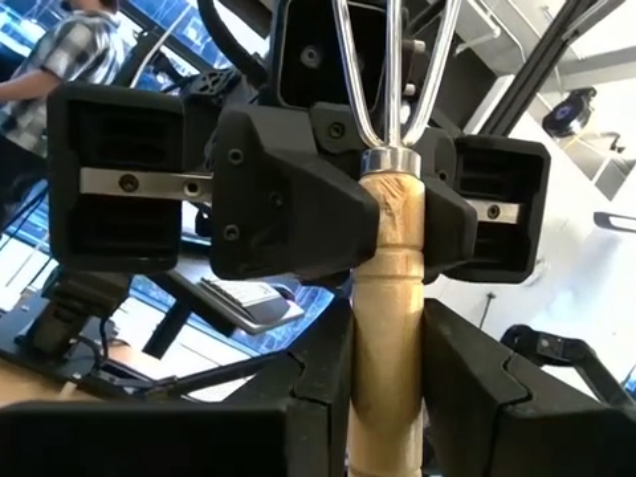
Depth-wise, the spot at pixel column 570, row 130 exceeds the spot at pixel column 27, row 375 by two hundred twenty-eight centimetres.
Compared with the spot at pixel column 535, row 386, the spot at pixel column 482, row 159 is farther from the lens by eleven centimetres.
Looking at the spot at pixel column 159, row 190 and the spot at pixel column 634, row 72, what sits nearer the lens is the spot at pixel column 159, row 190.
